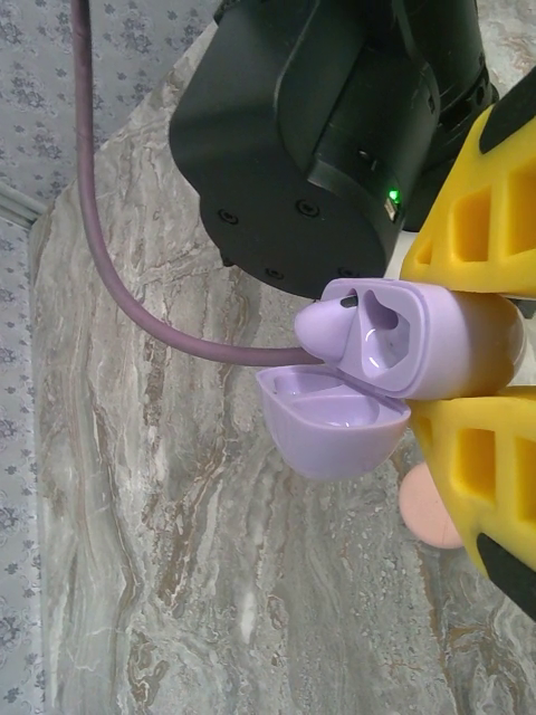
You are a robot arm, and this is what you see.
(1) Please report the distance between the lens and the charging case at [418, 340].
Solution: Depth: 0.068m.
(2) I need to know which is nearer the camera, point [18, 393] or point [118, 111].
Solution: That would be point [18, 393].
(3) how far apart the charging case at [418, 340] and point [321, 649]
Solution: The distance is about 0.291m.
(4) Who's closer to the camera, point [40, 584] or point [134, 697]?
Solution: The closer one is point [134, 697].
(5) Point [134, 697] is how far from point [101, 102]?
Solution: I get 0.783m.
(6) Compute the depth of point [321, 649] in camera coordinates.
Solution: Close to 0.283m.
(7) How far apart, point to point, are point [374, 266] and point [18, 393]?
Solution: 0.616m or so.
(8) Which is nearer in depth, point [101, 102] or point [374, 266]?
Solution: Pretty sure it's point [374, 266].
